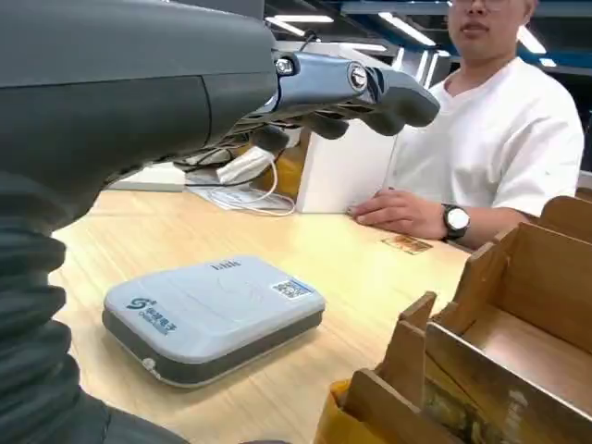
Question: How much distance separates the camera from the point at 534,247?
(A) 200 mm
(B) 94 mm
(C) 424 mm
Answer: A

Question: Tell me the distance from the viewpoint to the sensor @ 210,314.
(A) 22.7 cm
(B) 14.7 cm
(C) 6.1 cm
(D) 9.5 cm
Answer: A

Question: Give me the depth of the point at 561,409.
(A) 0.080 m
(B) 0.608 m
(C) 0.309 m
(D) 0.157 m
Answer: A

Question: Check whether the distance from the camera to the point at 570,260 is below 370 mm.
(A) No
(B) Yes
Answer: B

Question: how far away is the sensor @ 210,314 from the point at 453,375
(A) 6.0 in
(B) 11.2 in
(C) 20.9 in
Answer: A

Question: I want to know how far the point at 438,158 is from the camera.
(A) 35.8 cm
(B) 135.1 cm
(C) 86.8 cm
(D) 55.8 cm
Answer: C

